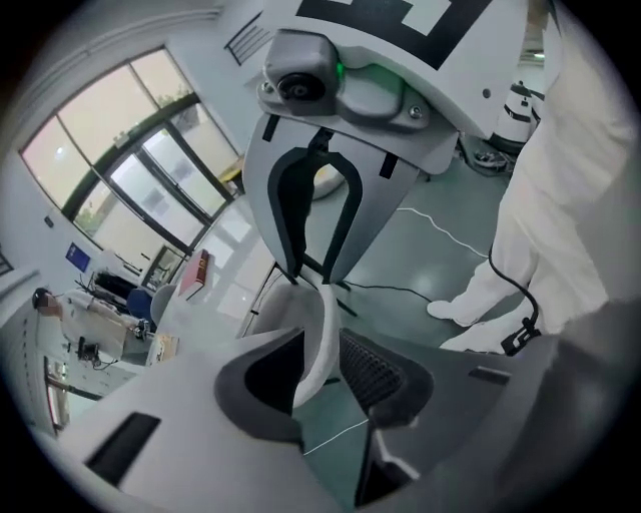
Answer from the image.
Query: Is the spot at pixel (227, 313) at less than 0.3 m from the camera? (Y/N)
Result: N.
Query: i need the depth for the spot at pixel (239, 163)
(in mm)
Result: 3171 mm.
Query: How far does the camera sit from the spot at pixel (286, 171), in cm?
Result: 9.6 cm.
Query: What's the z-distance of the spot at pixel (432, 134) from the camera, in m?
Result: 0.063 m.
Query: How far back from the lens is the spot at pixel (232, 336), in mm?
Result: 372 mm.
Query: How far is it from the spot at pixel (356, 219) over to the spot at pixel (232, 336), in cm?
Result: 47.8 cm.
